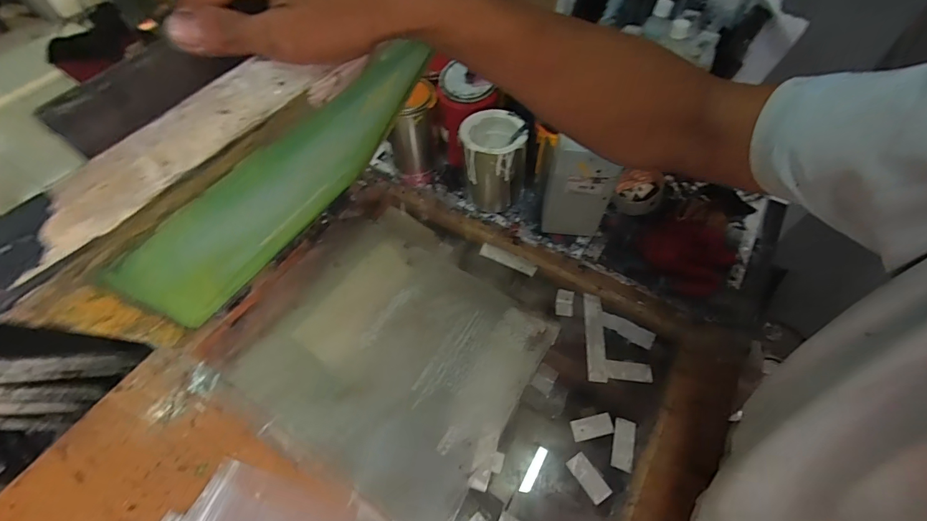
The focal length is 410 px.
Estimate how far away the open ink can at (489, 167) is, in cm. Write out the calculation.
Opposite edges: (493, 108), (493, 213)
Physical span ≈ 18.9 cm
Span in pixels = 213 - 108 = 105 px
Depth = focal length × physical span / span in pixels = 410 × 18.9 / 105 = 73.8 cm
